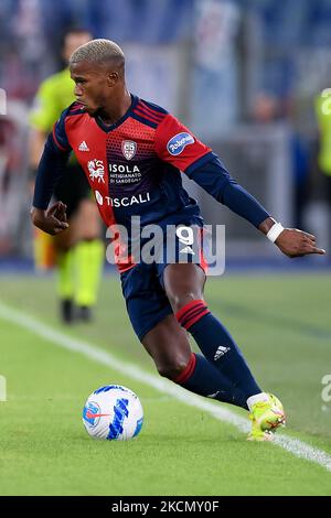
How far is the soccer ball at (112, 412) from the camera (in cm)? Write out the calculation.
Edge pixels: (82, 412), (143, 412)
True size ≈ 27.8 cm
Apparent size = 143 − 82 = 61 px
Focal length ≈ 2810 px
Depth = focal length × true size ÷ apparent size = 2810 × 27.8 ÷ 61 = 1280.6 cm
